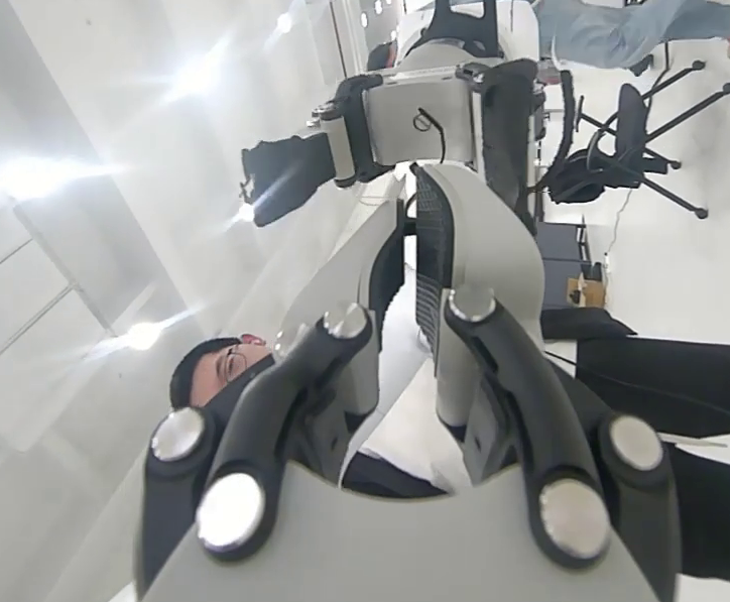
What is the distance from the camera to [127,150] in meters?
3.081

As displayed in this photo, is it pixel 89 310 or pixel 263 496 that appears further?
pixel 89 310

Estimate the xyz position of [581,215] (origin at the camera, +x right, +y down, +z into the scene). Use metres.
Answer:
(2.446, -0.968, 4.764)

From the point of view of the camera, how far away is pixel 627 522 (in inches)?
2.62

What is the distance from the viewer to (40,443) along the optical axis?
304.4 cm

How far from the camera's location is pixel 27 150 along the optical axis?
8.673ft

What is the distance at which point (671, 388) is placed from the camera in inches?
28.50

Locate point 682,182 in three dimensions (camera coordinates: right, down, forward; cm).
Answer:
(184.6, -68.0, 235.2)

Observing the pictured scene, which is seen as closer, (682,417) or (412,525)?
(412,525)

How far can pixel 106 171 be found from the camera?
118.40 inches

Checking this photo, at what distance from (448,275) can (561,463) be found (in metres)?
0.044

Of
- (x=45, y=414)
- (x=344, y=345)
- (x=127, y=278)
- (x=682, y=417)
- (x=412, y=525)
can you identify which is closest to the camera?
(x=412, y=525)

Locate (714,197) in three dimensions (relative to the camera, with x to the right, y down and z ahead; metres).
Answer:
(1.733, -0.505, 2.008)

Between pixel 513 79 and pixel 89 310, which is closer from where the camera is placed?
pixel 513 79

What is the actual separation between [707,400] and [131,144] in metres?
3.440

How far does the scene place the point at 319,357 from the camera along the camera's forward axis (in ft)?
0.281

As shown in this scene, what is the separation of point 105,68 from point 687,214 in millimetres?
3711

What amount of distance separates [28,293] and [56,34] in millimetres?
1532

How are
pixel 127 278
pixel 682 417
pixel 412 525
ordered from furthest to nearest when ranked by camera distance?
pixel 127 278
pixel 682 417
pixel 412 525

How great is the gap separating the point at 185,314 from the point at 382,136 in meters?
3.812

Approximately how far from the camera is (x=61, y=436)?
10.295 ft

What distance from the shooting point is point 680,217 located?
7.869ft

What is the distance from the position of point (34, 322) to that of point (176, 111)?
1.660 metres
